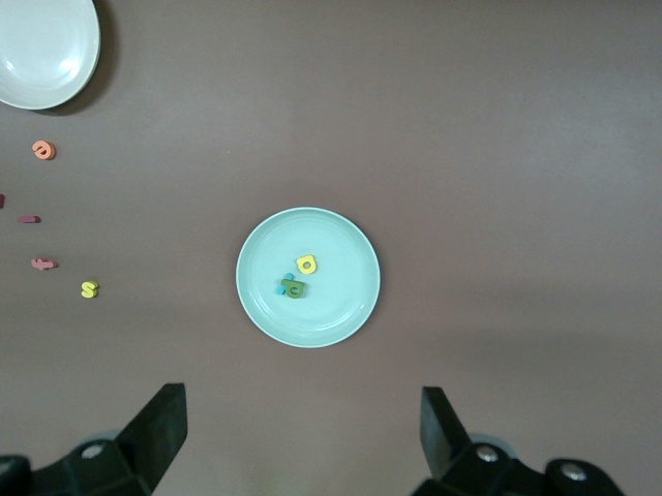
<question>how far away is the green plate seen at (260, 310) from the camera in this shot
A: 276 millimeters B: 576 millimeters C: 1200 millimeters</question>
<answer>B</answer>
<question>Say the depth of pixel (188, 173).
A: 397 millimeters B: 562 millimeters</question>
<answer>B</answer>
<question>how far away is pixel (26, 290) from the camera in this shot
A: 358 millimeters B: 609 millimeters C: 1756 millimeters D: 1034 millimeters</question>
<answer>B</answer>
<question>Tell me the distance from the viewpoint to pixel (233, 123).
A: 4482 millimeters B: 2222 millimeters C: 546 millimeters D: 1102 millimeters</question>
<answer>C</answer>
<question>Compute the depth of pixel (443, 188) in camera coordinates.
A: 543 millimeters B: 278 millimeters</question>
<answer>A</answer>
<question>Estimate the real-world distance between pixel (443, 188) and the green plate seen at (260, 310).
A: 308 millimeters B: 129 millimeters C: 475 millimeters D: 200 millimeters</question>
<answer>A</answer>
